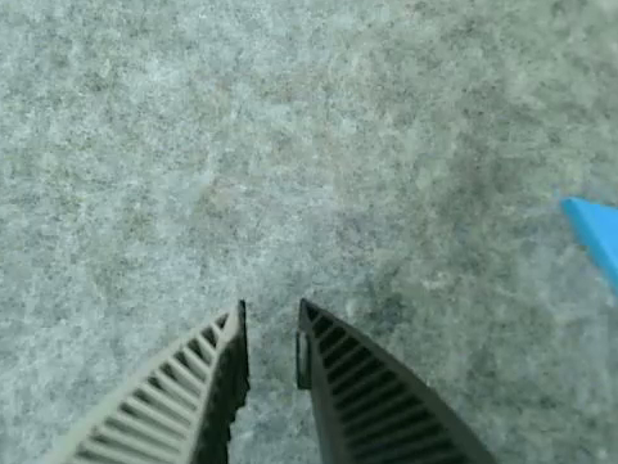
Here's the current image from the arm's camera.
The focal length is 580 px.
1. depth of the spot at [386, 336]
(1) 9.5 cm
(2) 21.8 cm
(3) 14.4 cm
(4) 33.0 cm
(3)
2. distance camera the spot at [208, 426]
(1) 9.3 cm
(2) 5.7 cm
(1)
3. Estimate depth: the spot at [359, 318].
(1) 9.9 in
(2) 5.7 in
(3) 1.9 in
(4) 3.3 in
(2)
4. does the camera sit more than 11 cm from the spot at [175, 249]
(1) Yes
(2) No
(1)
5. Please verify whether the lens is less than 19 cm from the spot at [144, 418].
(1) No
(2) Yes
(2)
